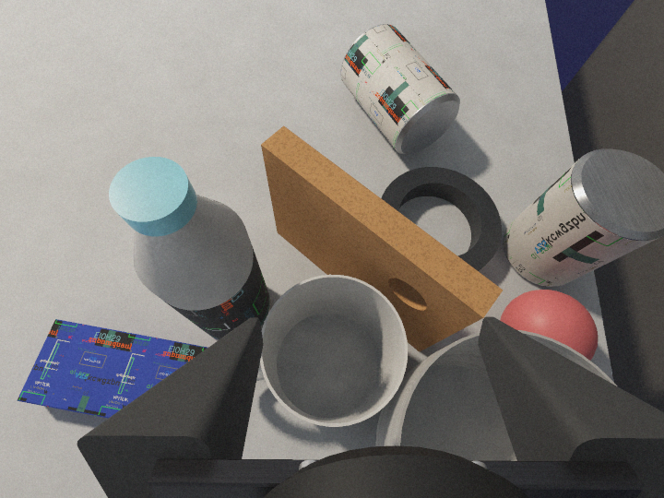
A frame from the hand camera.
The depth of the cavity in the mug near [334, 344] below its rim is 9.2 centimeters.
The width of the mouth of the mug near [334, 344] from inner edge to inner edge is 8.4 centimeters.
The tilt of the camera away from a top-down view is 23 degrees.
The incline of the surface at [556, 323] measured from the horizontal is 20 degrees.
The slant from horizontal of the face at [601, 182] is 0 degrees.
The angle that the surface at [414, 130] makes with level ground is 89 degrees.
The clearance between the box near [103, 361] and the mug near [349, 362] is 1.6 centimeters.
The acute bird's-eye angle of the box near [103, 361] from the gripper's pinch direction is 10 degrees.
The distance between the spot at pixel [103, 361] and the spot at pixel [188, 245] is 17.1 centimeters.
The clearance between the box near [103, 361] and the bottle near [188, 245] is 0.8 centimeters.
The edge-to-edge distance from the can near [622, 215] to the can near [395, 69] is 11.1 centimeters.
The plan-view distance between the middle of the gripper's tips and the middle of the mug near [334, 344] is 1.2 centimeters.
